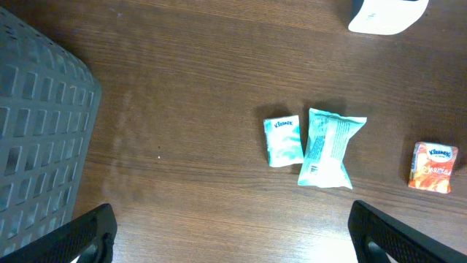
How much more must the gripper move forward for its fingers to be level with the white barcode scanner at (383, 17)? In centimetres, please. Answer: 31.4 cm
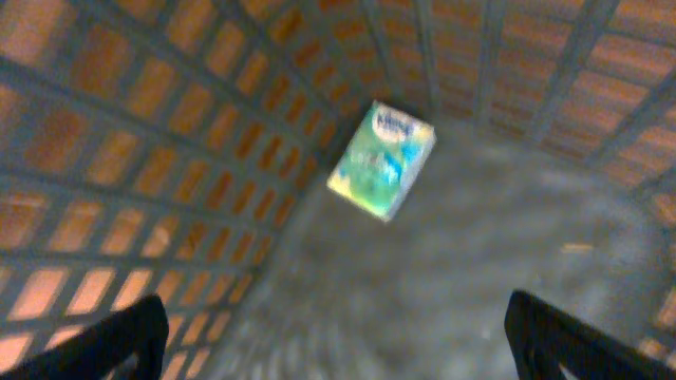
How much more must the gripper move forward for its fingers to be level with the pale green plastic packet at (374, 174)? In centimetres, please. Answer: 18.0 cm
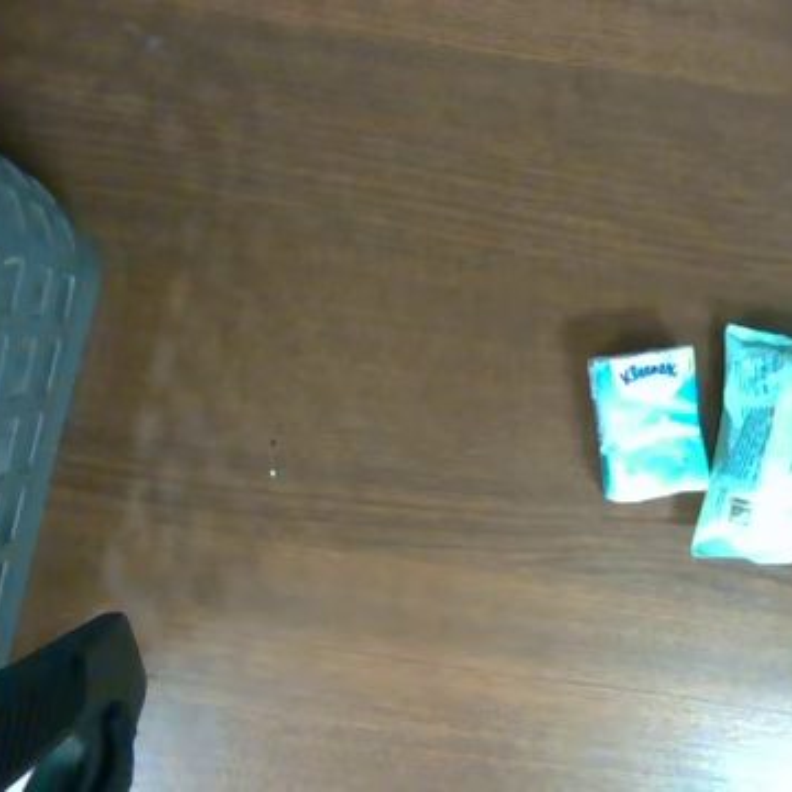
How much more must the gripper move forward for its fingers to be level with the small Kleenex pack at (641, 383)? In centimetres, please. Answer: 25.7 cm
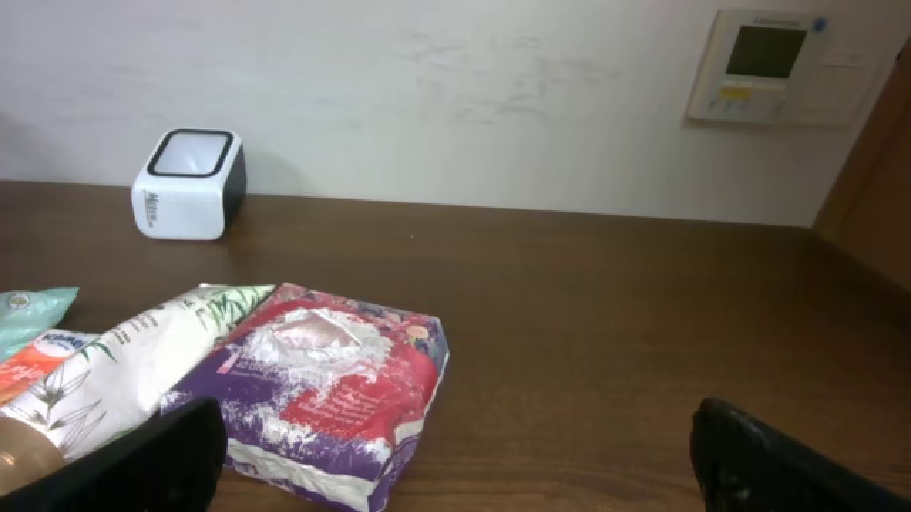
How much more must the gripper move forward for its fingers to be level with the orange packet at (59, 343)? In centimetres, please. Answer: 18.2 cm
